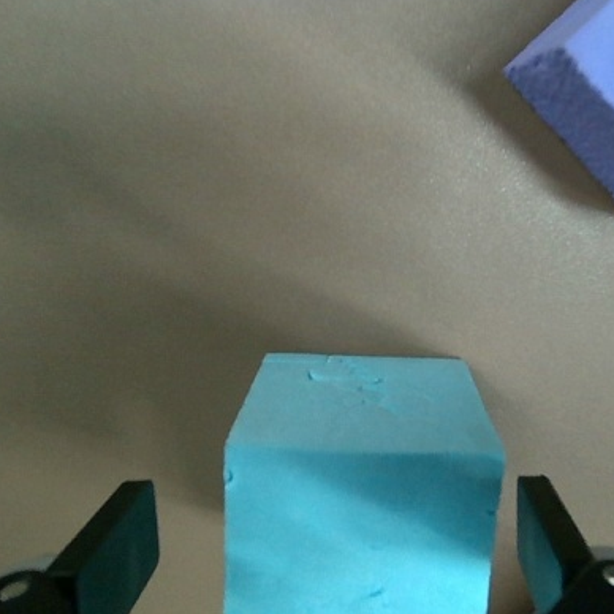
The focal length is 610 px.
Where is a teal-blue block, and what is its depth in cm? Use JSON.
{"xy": [366, 459], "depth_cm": 13.1}
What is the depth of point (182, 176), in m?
0.175
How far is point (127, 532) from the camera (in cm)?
13.2
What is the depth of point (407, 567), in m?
0.135
